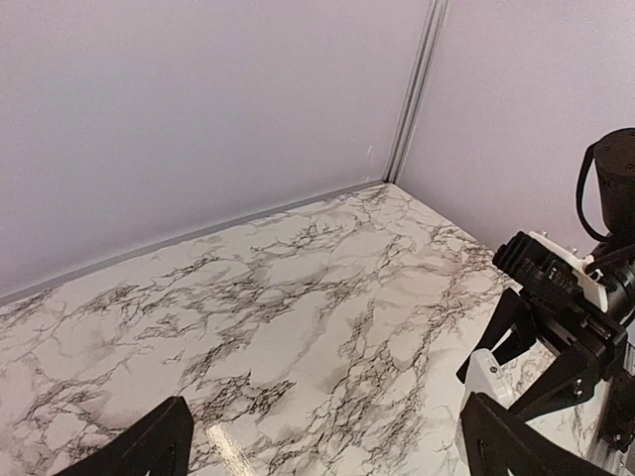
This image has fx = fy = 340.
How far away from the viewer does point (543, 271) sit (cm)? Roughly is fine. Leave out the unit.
14
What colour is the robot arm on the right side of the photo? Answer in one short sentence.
The robot arm is mostly black.
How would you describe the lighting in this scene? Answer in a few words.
Soft and fairly even
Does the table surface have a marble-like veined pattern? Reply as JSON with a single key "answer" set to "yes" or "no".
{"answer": "yes"}
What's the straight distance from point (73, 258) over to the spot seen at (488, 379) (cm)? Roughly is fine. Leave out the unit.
59
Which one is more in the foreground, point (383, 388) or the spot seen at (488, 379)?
spot seen at (488, 379)
